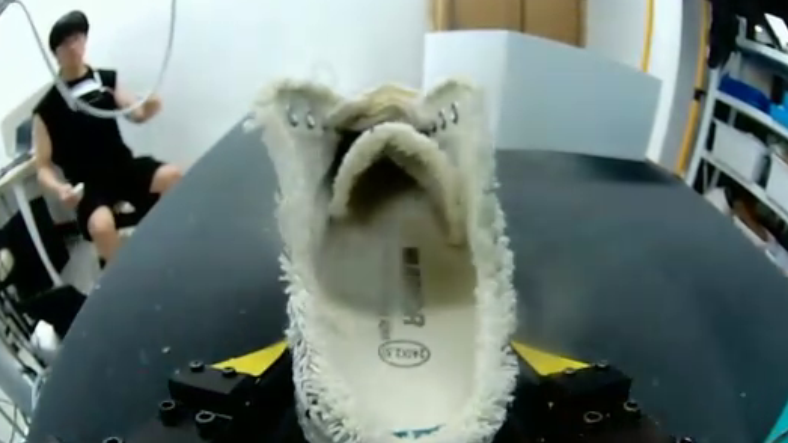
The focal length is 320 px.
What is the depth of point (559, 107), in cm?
33.2
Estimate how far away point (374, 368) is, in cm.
9.8
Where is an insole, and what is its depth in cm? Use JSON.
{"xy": [403, 330], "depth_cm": 11.1}
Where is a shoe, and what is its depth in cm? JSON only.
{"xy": [387, 256], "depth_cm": 13.6}
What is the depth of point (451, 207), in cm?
13.3
